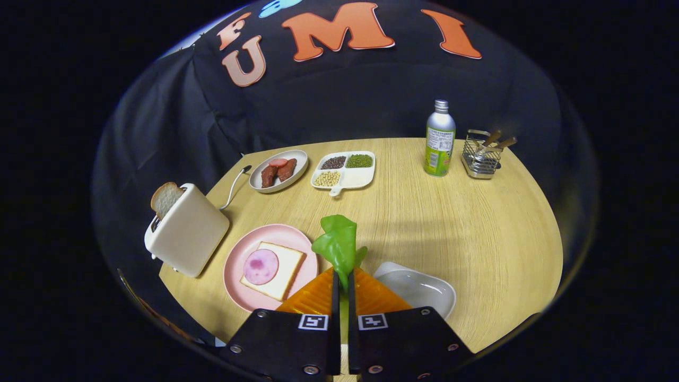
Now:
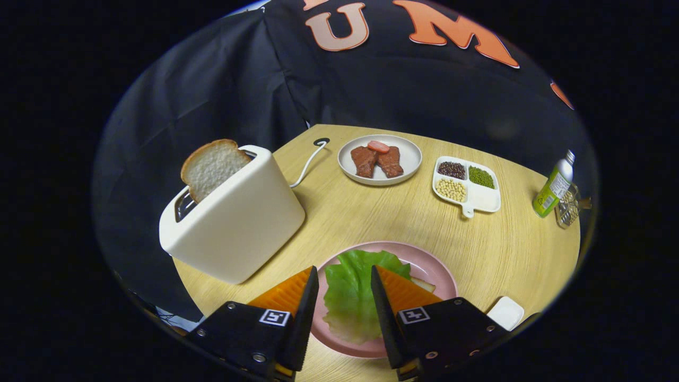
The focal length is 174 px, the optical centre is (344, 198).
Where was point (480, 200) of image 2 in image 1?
[354, 180]
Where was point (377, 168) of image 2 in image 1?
[277, 179]
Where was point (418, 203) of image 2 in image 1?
[302, 196]
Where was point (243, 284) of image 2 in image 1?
[199, 277]
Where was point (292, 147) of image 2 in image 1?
[226, 178]
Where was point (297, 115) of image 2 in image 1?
[232, 149]
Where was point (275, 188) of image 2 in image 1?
[203, 208]
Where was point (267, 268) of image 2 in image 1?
[212, 263]
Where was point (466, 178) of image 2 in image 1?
[342, 166]
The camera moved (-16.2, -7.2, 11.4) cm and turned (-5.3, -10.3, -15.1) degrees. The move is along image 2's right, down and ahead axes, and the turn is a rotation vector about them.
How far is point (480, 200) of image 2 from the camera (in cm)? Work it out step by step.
Same point in image 1: (354, 180)
Lens distortion: too large to triangulate
Depth ~ 26.7 cm
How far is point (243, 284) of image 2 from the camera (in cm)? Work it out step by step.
Same point in image 1: (199, 277)
Lens distortion: too large to triangulate
Depth ~ 24.1 cm
